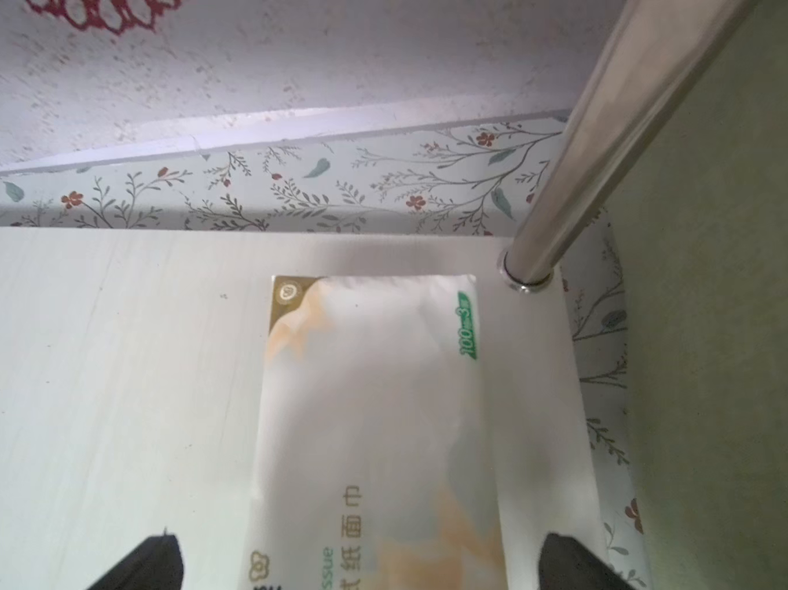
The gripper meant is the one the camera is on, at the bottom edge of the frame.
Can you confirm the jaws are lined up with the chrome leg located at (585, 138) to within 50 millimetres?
No.
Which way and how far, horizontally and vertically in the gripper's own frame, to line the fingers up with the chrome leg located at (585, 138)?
Right: 86 millimetres, up: 86 millimetres.
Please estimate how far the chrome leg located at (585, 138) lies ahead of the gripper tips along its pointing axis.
105 millimetres.
